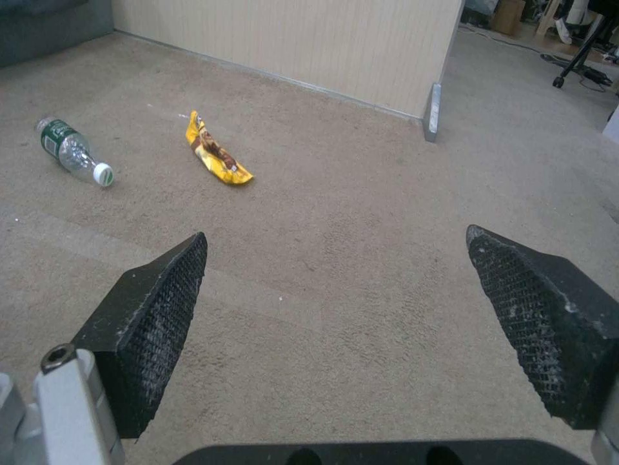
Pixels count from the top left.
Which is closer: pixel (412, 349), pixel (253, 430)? pixel (253, 430)
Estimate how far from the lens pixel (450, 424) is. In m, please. approximately 0.436m
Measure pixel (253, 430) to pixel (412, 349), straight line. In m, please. approximately 0.271m
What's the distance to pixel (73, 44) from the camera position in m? approximately 1.040m
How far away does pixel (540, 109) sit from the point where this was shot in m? approximately 1.598m
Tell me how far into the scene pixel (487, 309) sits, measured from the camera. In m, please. approximately 0.599m
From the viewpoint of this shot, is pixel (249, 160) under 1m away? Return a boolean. true
